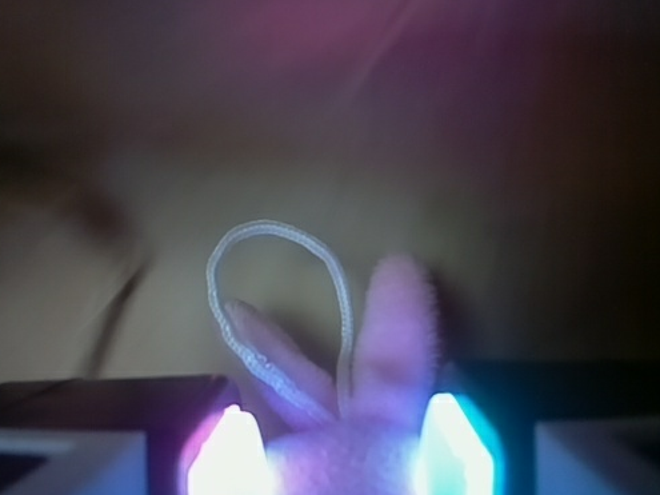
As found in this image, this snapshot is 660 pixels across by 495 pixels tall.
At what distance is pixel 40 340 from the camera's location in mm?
113

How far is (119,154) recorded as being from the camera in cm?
12.1

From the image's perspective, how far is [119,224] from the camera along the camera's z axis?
117 millimetres

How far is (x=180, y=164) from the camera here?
11.9cm

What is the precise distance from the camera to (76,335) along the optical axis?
0.113 metres

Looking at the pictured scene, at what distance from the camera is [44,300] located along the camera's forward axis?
0.377 feet

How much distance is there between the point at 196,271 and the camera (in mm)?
114

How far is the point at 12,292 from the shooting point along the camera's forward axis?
116 millimetres

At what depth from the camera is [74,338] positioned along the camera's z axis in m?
0.113
